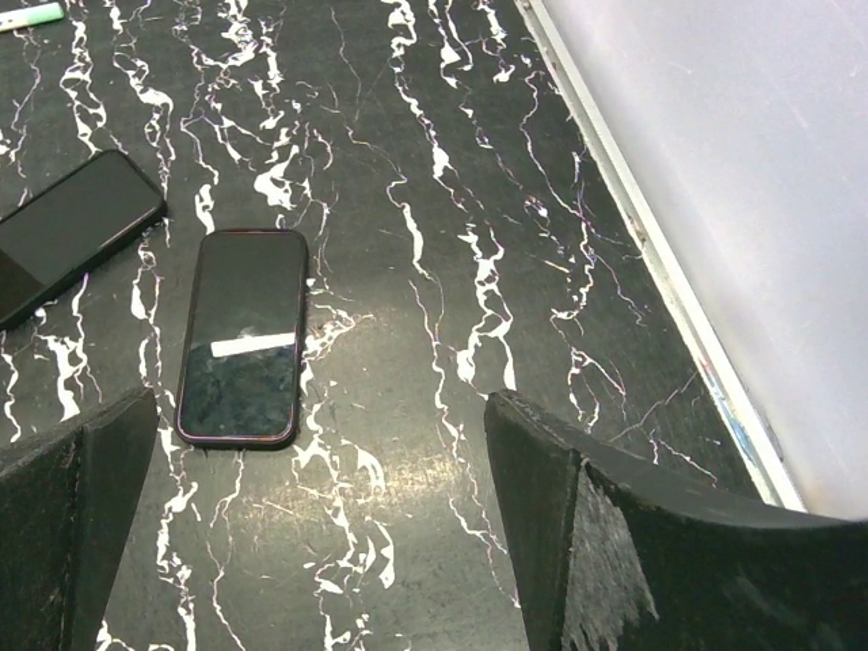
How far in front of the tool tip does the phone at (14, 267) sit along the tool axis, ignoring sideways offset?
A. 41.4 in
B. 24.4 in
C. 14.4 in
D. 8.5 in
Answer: D.
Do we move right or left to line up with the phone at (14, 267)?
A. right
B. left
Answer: B.
